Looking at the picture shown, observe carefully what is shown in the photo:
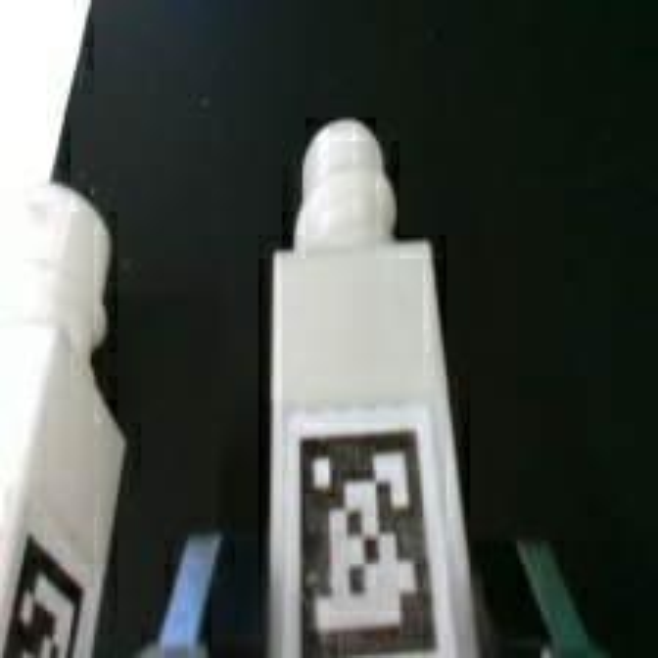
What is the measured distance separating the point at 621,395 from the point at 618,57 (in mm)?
71

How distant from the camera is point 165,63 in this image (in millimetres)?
156

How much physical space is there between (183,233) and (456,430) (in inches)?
3.14

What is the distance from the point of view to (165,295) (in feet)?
0.408

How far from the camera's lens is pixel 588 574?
9.6cm

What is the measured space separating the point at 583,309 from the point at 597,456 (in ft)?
0.075

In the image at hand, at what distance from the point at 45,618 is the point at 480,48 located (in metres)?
0.143

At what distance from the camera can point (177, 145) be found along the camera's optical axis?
143 millimetres

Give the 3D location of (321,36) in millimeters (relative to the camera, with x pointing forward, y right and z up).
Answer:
(156, -4, 54)

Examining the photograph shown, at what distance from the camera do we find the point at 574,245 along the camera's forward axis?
12.4cm

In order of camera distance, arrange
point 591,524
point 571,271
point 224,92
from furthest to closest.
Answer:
point 224,92 → point 571,271 → point 591,524

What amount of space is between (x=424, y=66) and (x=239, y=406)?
3.39 inches

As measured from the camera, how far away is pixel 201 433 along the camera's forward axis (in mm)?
111

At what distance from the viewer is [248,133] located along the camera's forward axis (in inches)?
5.63

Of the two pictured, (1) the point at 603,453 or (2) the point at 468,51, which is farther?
(2) the point at 468,51

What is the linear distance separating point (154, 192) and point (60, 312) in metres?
0.045

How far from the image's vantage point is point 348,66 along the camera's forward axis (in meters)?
0.151

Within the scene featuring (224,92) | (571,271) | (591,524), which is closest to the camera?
(591,524)

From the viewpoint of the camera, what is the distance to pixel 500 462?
0.345 feet

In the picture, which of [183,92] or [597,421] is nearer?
[597,421]

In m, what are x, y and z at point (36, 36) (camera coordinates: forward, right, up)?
(0.164, -0.105, 0.057)

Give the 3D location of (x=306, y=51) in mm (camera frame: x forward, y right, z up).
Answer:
(154, -9, 51)
